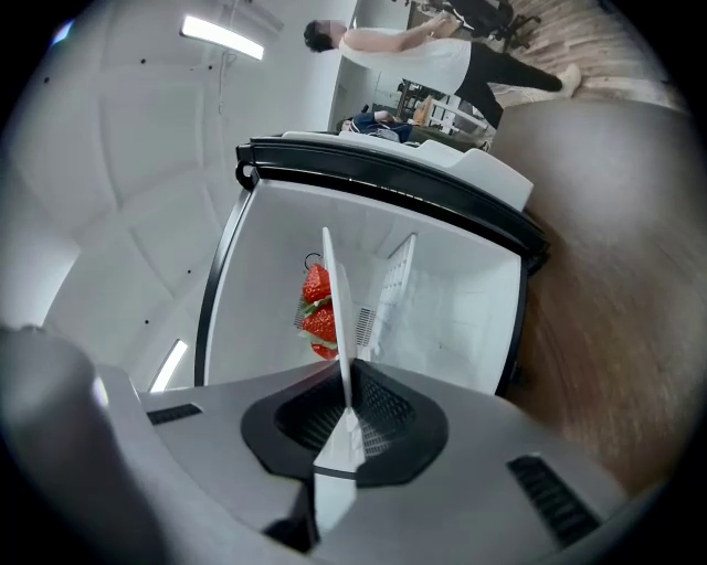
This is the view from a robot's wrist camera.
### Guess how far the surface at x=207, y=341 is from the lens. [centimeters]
17.8 centimeters

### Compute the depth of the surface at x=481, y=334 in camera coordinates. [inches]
9.6 inches

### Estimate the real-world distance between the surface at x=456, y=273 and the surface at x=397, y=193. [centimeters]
24.6 centimeters

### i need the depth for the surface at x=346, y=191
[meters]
0.198 meters

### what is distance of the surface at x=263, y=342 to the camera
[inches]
12.7 inches

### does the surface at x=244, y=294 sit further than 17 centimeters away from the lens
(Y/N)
Y

